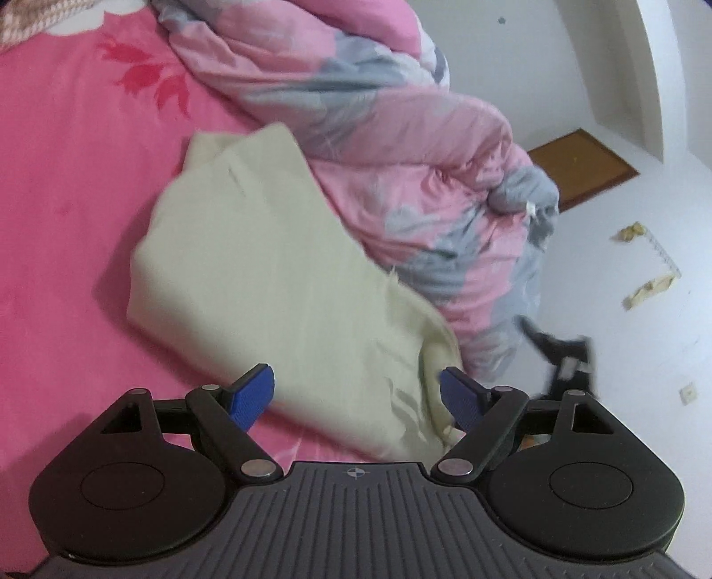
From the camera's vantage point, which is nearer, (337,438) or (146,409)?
(146,409)

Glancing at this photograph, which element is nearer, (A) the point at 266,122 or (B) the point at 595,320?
(A) the point at 266,122

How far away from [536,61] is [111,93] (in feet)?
9.284

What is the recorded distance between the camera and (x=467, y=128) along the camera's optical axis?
1.623ft

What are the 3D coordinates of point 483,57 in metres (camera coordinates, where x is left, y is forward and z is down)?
(-0.934, 1.873, -1.734)

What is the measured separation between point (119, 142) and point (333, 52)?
0.978ft

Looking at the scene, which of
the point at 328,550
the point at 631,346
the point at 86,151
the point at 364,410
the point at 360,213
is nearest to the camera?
the point at 328,550

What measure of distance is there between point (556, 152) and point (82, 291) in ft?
9.758

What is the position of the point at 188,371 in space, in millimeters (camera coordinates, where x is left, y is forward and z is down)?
(97, 172, 45)

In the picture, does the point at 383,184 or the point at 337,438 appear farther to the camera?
the point at 383,184

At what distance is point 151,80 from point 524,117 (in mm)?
2812

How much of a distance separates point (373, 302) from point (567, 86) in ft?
9.478

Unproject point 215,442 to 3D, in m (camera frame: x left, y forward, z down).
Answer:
(0.033, 0.068, 0.035)

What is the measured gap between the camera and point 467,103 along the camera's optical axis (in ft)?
1.485

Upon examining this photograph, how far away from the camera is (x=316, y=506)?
5.0 cm

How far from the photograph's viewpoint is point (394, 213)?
49.7cm

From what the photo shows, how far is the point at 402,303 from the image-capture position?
41.1 centimetres

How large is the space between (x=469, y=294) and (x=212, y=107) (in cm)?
51.2

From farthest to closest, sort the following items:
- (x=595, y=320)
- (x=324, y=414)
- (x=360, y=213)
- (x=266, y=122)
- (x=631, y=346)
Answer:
(x=595, y=320) → (x=631, y=346) → (x=360, y=213) → (x=266, y=122) → (x=324, y=414)

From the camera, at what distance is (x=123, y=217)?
16.9 centimetres

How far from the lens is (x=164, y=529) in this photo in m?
0.038

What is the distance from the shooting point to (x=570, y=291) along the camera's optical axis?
1.590m

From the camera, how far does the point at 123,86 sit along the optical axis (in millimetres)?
192
